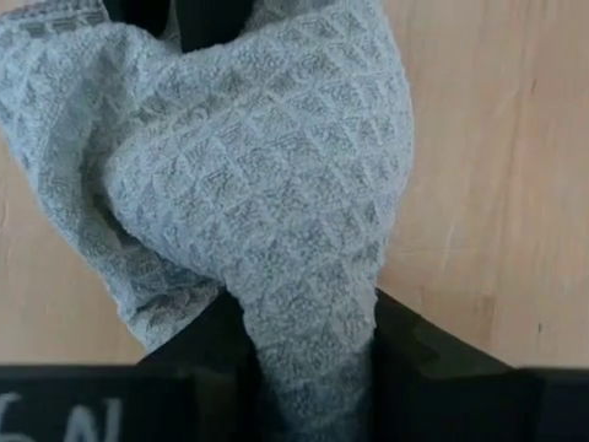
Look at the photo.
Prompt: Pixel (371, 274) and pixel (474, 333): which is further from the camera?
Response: pixel (474, 333)

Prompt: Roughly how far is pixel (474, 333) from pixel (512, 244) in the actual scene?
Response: Straight line: 25 millimeters.

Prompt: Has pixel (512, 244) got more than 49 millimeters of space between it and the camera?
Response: Yes

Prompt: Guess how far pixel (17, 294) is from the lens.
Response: Pixel (17, 294) sits about 100 millimeters away.

